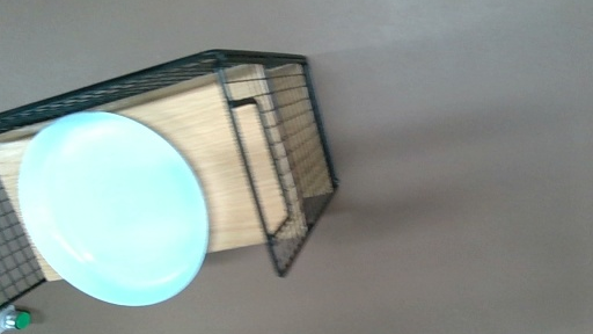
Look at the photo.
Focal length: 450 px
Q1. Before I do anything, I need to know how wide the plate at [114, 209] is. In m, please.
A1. 0.188 m.

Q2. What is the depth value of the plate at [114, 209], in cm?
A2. 41.8 cm.

